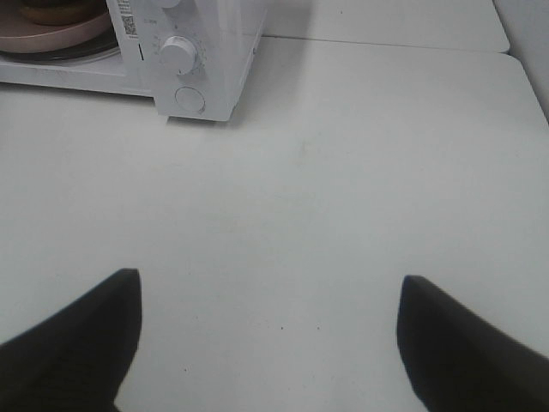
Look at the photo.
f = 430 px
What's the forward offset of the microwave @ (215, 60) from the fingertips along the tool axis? That'd be 15.3 inches.
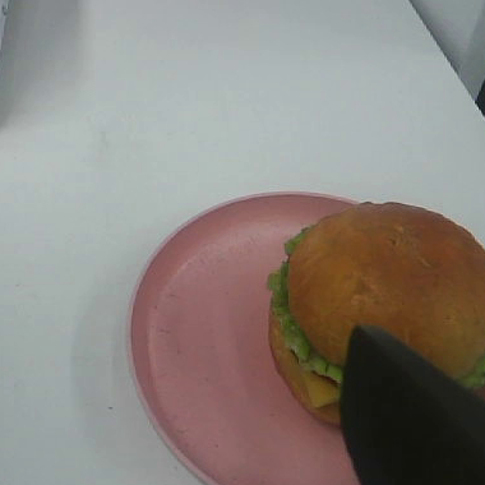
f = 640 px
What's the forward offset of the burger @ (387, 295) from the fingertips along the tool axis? That'd be 5.6 inches.
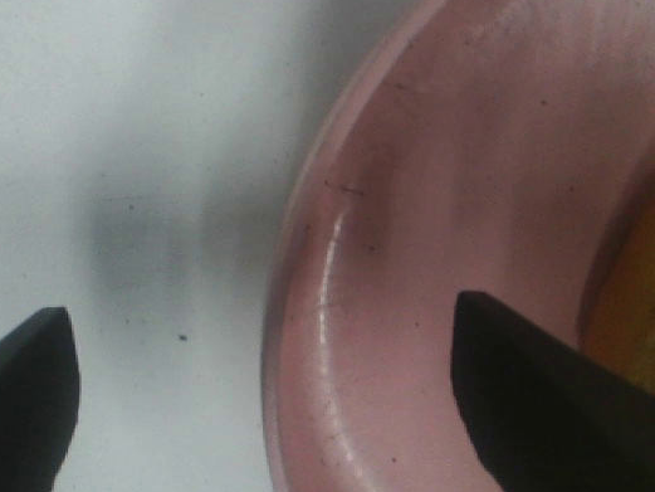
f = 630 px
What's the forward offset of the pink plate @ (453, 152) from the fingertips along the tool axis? That'd be 1.4 inches.
